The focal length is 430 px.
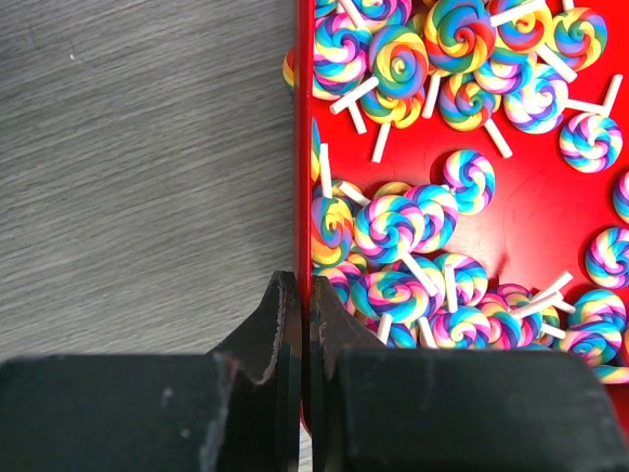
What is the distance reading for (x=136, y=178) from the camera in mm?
179

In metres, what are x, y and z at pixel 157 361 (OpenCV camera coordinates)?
(-0.013, 0.010, 0.034)

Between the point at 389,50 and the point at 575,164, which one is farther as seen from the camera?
the point at 575,164

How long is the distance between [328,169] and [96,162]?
97mm

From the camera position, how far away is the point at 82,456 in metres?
0.030

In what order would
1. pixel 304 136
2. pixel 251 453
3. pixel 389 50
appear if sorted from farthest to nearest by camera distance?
pixel 389 50, pixel 304 136, pixel 251 453

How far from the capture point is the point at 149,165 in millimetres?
178

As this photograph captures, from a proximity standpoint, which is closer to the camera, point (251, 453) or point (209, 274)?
point (251, 453)

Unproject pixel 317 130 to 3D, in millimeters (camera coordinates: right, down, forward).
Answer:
(1, -42, 170)

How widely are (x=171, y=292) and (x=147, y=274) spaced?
0.043ft

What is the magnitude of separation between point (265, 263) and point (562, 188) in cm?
13.3

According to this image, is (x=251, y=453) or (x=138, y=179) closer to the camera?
(x=251, y=453)

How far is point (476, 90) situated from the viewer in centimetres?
16.6

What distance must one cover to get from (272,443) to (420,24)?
0.160 metres

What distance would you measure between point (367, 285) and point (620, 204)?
118mm

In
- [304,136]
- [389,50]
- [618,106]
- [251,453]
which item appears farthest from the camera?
[618,106]

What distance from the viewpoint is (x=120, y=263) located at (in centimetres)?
18.4

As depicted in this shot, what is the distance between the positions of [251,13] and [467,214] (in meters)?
0.121

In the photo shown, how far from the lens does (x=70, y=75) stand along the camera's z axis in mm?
171

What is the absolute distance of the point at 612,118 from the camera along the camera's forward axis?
179 mm

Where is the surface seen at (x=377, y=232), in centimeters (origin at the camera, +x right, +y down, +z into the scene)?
(2.4, -0.1, 16.4)

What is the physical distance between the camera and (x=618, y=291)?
7.54 inches

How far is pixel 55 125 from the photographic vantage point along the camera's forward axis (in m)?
0.173
